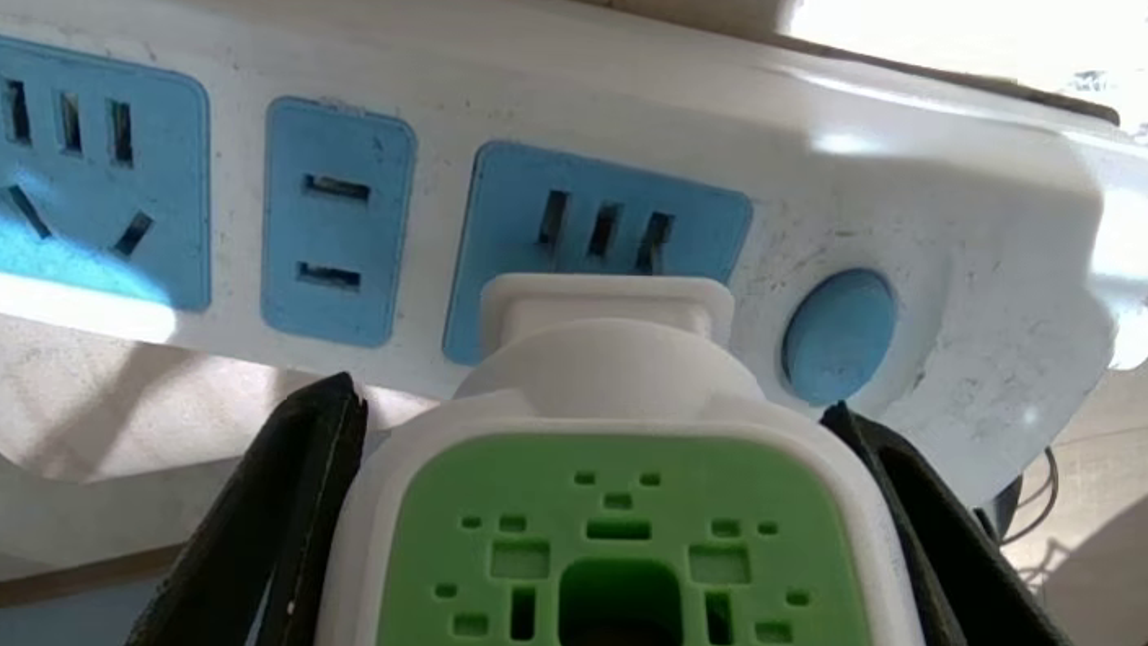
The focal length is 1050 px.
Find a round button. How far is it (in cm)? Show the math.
Position in the image: (840, 331)
Edge pixels: (789, 386), (889, 286)
Size in pixels = sqrt((889 - 789)**2 + (386 - 286)**2) = 141 px
True size ~ 1.9 cm
Distance = focal length * true size / size in pixels = 1050 * 1.9 / 141 = 14.1 cm
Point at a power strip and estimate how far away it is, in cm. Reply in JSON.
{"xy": [209, 136], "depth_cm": 13.6}
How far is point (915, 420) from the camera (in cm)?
15.5
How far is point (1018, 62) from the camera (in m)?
0.147
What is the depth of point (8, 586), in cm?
158.3
